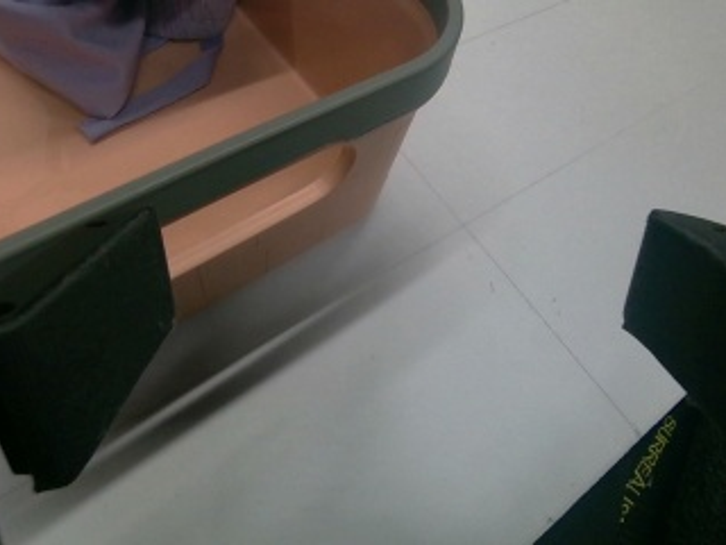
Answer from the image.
Relative to the camera, point (14, 71) sits at a depth of 212 millimetres.
Point (629, 62) sits 284 millimetres from the camera.
The cloth located at (91, 51) is at a depth of 183 millimetres.
